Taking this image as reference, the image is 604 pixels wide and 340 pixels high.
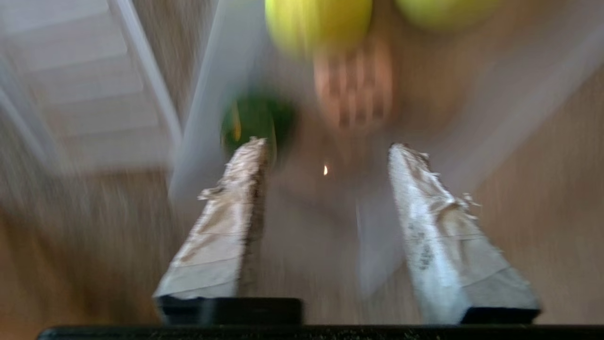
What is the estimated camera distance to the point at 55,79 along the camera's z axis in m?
0.289

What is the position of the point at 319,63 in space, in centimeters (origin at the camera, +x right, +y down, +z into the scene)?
(1.0, -7.0, 19.4)

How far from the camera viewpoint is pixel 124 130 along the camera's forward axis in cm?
30.5

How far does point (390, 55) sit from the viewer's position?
0.219 meters

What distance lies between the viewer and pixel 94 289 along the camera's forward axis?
0.482 m

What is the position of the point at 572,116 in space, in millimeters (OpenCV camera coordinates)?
(198, -42, 222)

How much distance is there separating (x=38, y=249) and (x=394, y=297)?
20.32 inches

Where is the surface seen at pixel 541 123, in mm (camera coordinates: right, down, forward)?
(181, -38, 229)

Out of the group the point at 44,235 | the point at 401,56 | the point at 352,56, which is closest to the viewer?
the point at 352,56

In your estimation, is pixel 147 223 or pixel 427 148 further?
pixel 147 223

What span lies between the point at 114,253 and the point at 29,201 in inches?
4.99

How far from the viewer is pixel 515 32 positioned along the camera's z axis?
0.201 meters

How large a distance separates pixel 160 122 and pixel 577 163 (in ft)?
1.184

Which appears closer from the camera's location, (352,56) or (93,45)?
(352,56)

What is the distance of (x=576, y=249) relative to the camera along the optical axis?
0.276 m

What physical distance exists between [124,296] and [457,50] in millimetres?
546

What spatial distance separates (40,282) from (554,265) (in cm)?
71.6

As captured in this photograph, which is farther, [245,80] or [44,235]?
[44,235]

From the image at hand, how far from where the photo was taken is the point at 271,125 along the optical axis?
8.61 inches

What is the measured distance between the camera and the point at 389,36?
21.2cm

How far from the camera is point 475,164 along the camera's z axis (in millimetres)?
255

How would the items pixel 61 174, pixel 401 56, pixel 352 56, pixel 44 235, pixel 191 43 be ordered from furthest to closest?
pixel 44 235 → pixel 61 174 → pixel 191 43 → pixel 401 56 → pixel 352 56

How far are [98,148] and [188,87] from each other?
0.465 ft
